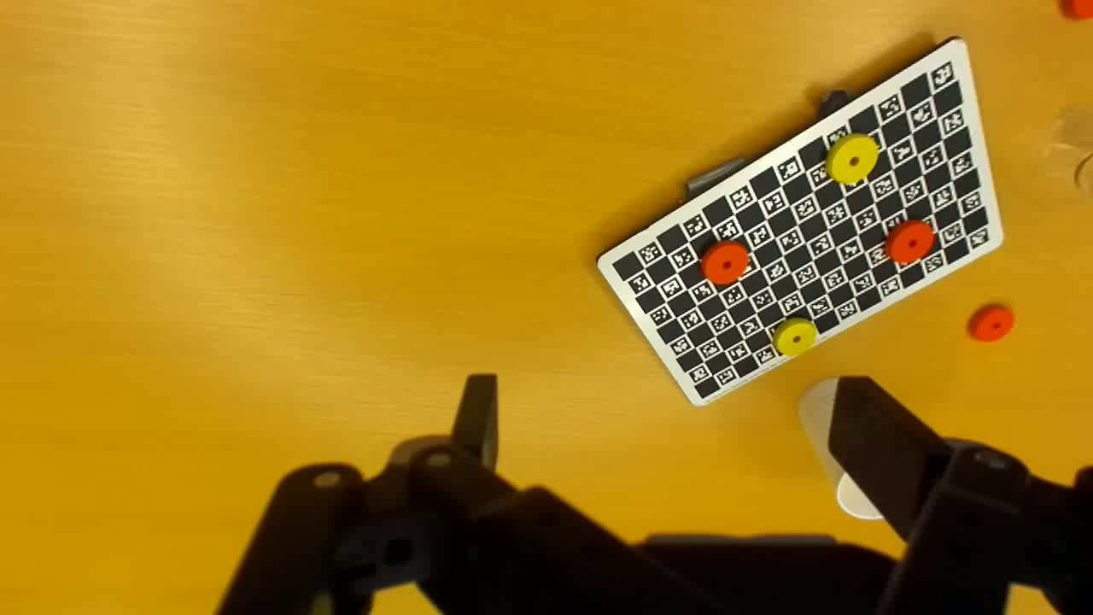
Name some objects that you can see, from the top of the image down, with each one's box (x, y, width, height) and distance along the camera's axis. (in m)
- black white checkered board: [599, 39, 403, 366]; 0.508 m
- yellow disc: [826, 133, 53, 51]; 0.462 m
- red disc: [886, 220, 49, 43]; 0.513 m
- red disc: [702, 241, 47, 44]; 0.501 m
- red disc: [969, 305, 45, 37]; 0.577 m
- yellow disc: [773, 318, 44, 37]; 0.551 m

